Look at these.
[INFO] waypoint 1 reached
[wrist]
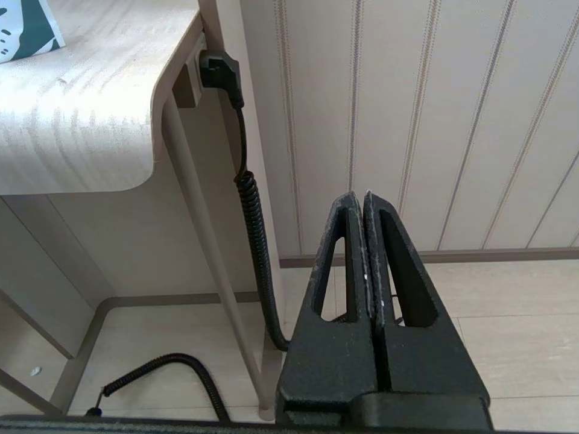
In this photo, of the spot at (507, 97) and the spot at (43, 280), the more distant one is the spot at (43, 280).
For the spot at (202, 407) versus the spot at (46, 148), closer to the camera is the spot at (46, 148).
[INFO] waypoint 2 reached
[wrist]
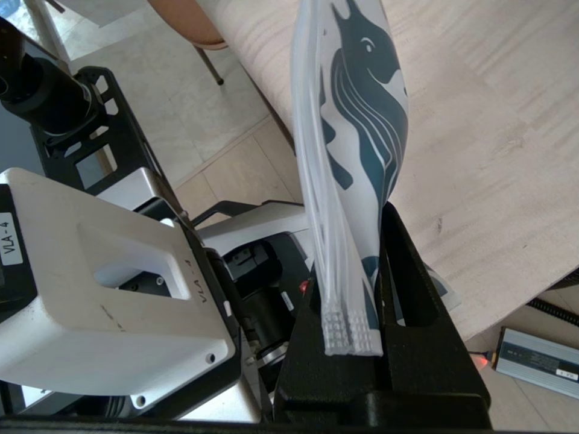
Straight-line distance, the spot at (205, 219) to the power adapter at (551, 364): 85.4 cm.
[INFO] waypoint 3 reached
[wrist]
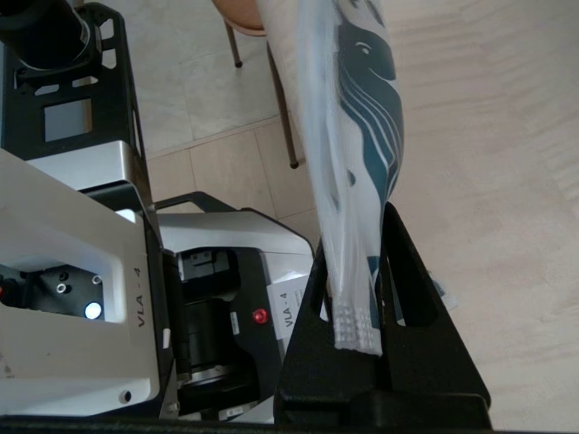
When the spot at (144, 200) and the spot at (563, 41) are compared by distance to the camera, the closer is the spot at (563, 41).
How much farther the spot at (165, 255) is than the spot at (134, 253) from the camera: 8.8 cm.
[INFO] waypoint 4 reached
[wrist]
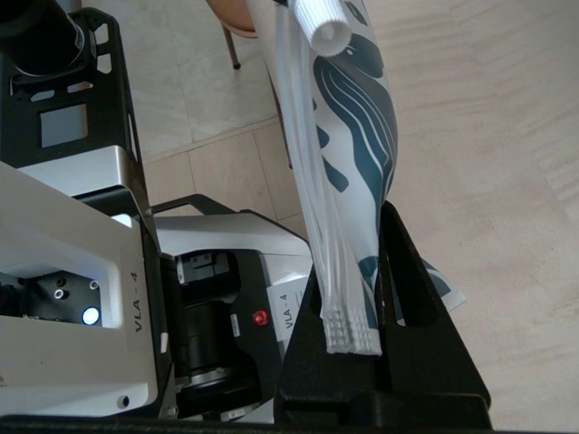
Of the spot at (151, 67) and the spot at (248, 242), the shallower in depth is the spot at (248, 242).
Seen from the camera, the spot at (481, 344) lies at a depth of 19.2 cm.
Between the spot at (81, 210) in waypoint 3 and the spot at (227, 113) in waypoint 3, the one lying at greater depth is the spot at (227, 113) in waypoint 3.
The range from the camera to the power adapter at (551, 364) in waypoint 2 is 78.2 cm.
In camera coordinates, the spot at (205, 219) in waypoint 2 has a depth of 97.7 cm.
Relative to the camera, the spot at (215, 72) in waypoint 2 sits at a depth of 134.4 cm.
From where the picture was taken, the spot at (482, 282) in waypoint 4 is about 20.1 cm away.
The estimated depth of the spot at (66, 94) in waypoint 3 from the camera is 50.8 cm.
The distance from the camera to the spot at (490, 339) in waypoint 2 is 87.1 cm.
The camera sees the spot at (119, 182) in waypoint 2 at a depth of 55.8 cm.
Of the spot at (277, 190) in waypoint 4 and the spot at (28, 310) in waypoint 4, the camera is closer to the spot at (28, 310) in waypoint 4.
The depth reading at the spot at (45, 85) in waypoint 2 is 53.8 cm.
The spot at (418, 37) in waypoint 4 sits 25.8 cm from the camera.
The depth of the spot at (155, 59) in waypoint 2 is 150.4 cm.
